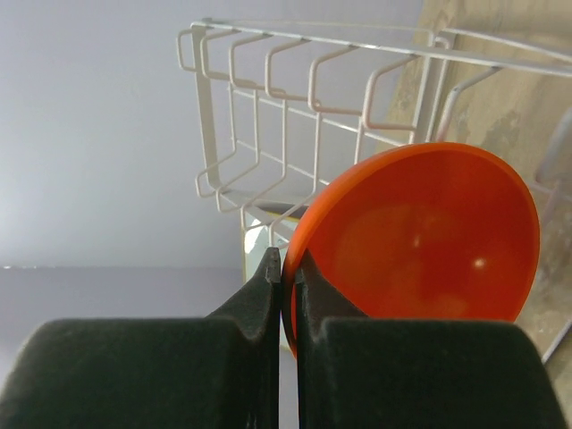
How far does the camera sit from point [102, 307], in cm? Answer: 76.3 cm
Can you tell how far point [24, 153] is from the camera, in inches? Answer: 19.1 in
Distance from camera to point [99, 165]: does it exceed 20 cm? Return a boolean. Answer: True
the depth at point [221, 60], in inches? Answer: 14.8 in
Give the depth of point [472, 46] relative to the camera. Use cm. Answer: 23.9 cm
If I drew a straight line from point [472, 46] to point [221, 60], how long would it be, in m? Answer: 0.249 m
